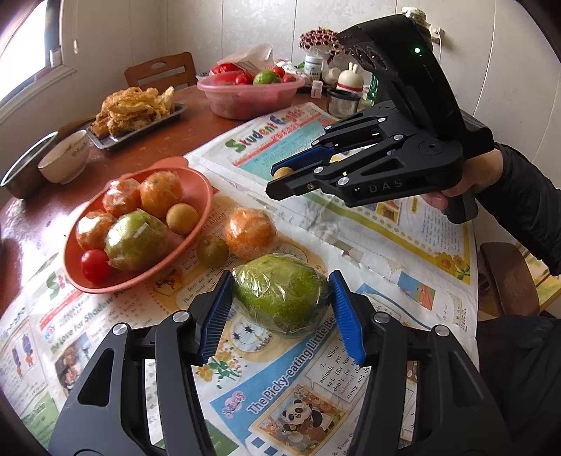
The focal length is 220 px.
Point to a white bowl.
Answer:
[65, 158]

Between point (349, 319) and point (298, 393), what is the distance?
0.064 meters

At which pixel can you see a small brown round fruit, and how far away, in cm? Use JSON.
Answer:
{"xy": [282, 172], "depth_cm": 17.7}

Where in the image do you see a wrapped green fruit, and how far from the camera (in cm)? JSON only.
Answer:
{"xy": [280, 294], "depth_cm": 10.0}

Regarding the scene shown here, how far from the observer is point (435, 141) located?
0.334 ft

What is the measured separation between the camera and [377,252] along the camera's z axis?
0.174 m

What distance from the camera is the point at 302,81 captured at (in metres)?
0.333

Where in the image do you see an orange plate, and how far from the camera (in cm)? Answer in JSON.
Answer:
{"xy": [196, 186], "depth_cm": 18.9}

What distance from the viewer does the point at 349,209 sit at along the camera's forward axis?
0.680 feet

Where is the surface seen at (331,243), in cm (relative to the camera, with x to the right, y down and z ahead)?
(4.2, 1.6, 17.8)

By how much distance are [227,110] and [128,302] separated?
334mm

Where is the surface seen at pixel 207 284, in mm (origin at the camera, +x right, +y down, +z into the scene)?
(-53, 44, 146)

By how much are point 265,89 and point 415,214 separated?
0.277 m

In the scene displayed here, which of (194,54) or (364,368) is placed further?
(194,54)

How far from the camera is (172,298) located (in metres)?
0.135

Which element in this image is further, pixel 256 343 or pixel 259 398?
pixel 256 343

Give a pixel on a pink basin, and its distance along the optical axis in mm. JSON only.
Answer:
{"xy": [250, 96], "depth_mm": 306}

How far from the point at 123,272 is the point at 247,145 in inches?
8.58

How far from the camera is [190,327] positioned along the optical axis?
0.073 meters

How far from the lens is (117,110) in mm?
292

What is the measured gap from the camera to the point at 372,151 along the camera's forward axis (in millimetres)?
129

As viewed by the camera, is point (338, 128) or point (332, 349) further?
point (338, 128)
